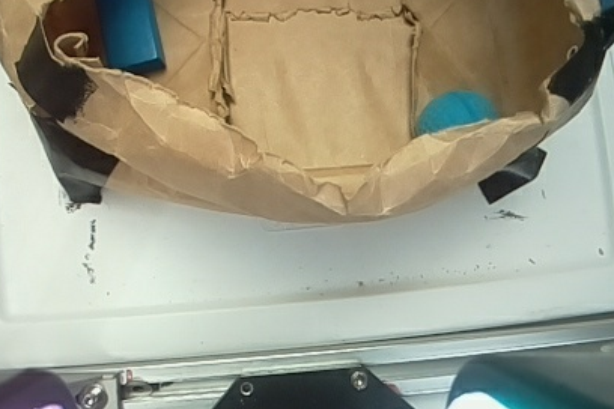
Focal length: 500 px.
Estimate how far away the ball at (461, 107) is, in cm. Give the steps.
True size ≈ 3.5 cm
Edges: (418, 117), (489, 102)
Size in pixels = √((489 − 418)² + (117 − 102)²) = 73 px
Distance = focal length × true size / size in pixels = 500 × 3.5 / 73 = 24.0 cm
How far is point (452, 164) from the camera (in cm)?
16.6
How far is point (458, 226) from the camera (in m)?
0.28
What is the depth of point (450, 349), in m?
0.27
